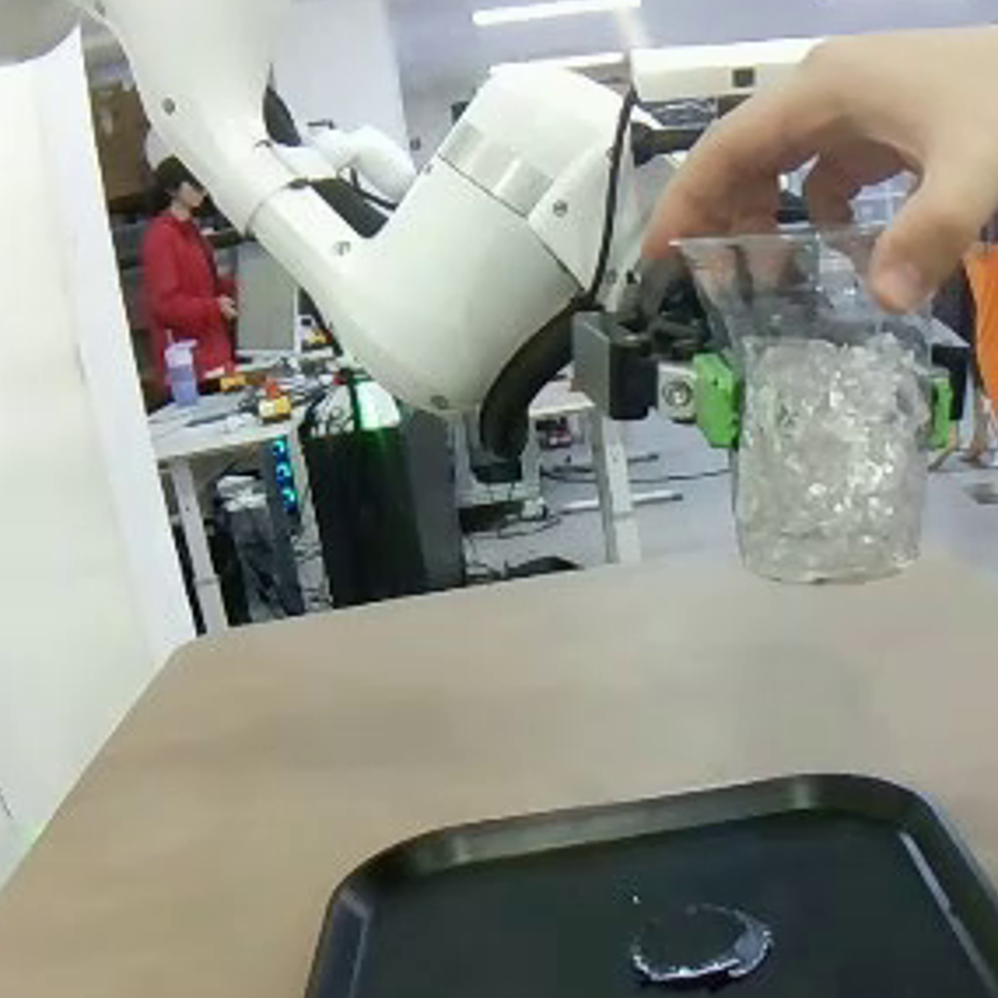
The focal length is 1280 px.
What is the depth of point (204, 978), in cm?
50.1
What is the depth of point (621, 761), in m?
0.636
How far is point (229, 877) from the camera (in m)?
0.585
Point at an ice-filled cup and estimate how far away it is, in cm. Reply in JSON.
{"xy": [835, 369], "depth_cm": 35.7}
